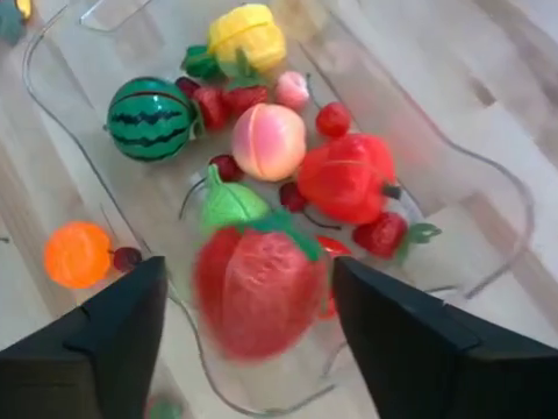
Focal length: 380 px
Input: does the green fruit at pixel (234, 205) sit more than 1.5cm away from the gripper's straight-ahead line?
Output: Yes.
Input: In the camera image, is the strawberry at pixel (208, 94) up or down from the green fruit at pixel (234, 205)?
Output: up
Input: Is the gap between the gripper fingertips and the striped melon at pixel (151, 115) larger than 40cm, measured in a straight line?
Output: No.
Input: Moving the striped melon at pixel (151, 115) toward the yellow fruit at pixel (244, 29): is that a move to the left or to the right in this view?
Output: right
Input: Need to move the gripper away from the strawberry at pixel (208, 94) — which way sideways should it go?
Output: right
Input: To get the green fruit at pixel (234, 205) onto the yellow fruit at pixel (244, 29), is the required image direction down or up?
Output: up
